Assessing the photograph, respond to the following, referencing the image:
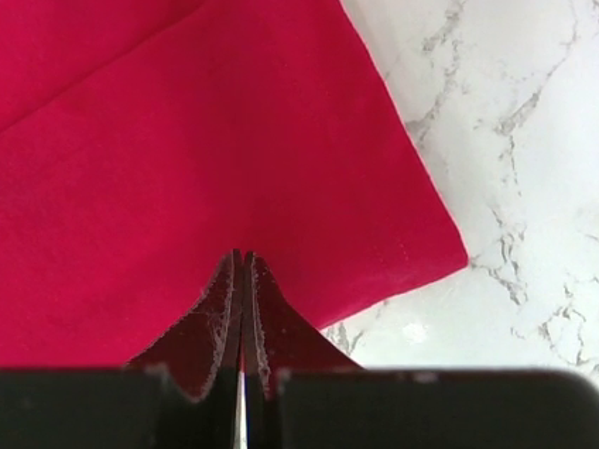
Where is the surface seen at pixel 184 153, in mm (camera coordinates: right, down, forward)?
(-34, -21, 158)

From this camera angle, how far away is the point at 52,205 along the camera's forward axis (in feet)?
0.520

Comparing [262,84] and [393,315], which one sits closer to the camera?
[262,84]

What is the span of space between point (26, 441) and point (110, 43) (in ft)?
0.459

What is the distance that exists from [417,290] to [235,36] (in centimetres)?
9.5

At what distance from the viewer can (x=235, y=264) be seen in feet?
0.450

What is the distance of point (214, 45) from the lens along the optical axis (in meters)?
0.152

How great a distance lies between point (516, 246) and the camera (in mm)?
176

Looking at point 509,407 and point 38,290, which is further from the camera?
point 38,290

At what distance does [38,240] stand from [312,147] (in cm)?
8.7

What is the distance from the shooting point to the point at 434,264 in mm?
170

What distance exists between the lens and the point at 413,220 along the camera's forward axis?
16.8cm

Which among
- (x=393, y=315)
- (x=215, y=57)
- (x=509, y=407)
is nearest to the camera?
(x=509, y=407)

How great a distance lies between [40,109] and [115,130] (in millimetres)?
22

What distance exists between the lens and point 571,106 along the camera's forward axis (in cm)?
16.7

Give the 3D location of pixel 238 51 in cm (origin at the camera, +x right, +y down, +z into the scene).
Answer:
(-1.7, -4.9, 15.3)

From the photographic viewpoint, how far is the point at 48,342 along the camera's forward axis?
6.66 inches

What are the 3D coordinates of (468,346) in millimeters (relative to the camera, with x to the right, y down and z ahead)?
(53, 39, 183)

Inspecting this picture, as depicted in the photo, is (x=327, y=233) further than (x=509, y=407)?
Yes

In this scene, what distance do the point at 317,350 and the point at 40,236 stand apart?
0.111 m

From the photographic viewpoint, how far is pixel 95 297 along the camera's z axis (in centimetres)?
16.7

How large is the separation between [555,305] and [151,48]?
14.7cm

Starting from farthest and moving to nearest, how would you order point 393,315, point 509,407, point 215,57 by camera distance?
1. point 393,315
2. point 215,57
3. point 509,407
